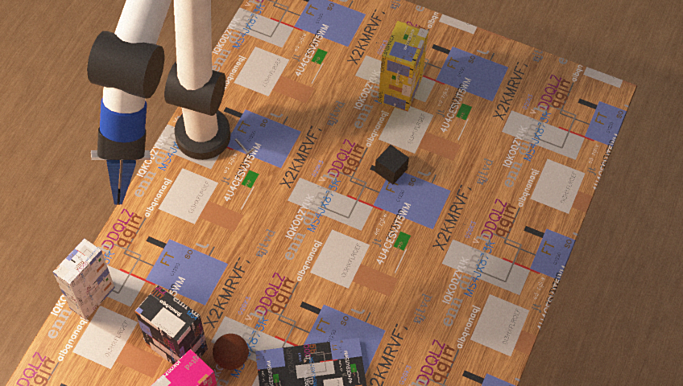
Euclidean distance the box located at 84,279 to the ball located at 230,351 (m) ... 0.29
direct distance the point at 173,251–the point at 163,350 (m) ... 0.23
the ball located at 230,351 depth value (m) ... 2.15
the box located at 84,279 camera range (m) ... 2.15
